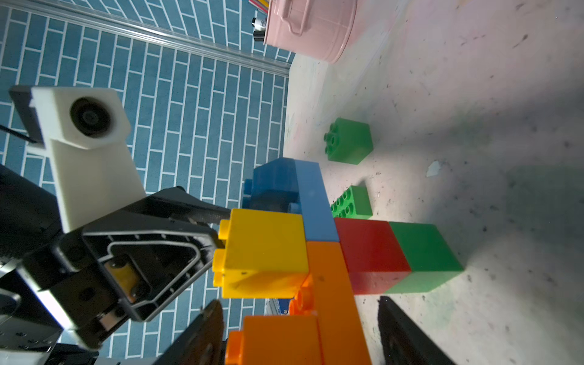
Should the end effector go left or right so it's aligned with the yellow brick @ (x=260, y=265)?
=> Left
Should the end effector go left or right so it's aligned with the green brick @ (x=351, y=206)?
=> Right
Is the orange brick @ (x=278, y=340) within a radius of 0.01 meters around the gripper fingertips? Return a boolean.
=> False
Question for the scene: gripper goes 0.3 meters ahead in its facing direction — is the green brick @ (x=351, y=206) still beyond it? Return a boolean.
=> False
